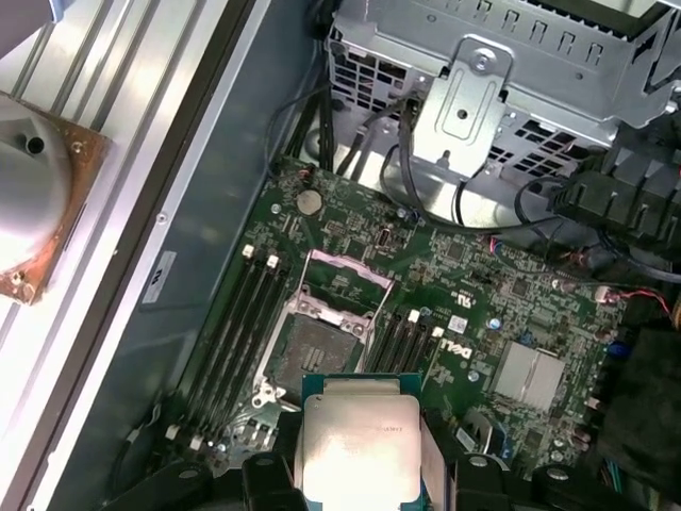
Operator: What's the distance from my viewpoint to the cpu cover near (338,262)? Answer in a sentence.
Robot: The cpu cover near (338,262) has a depth from the camera of 33.7 cm.
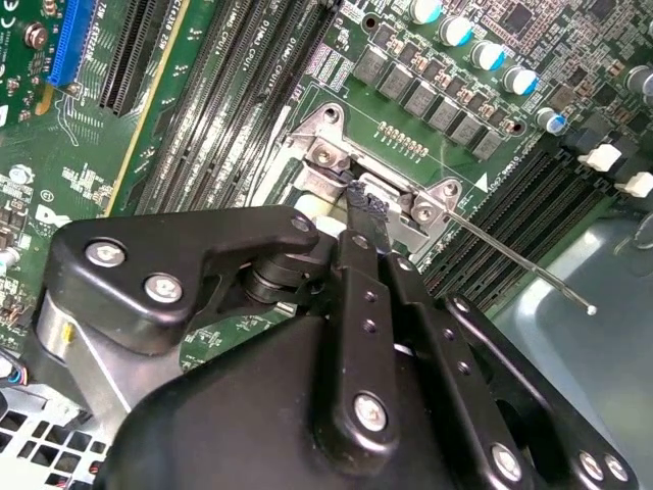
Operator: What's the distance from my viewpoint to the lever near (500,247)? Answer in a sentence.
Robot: The lever near (500,247) has a depth from the camera of 12.9 cm.
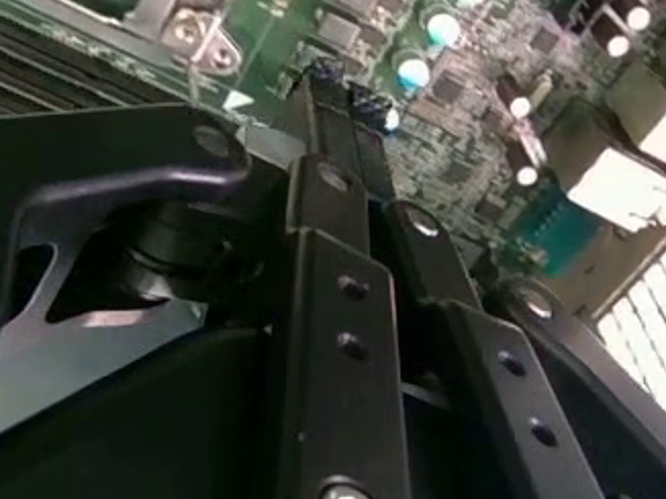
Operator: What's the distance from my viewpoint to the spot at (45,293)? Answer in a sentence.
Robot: The spot at (45,293) has a depth from the camera of 9.4 cm.
